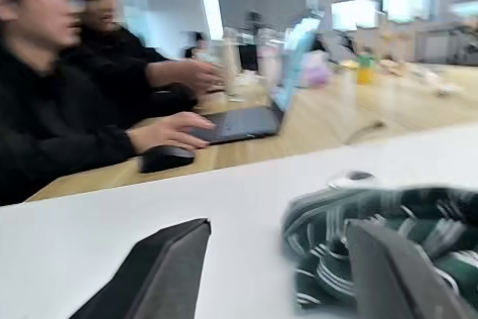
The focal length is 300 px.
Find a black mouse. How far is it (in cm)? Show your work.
Pixel: (162, 157)
Opposite edges: (140, 162), (191, 152)
Size in pixels = √((191 - 140)² + (162 - 152)²) = 52 px
Physical size ≈ 8.4 cm
Distance = focal length · physical size / size in pixels = 300 · 8.4 / 52 = 48.5 cm
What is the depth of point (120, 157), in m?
0.562
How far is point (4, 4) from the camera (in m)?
0.615
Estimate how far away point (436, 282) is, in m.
0.064
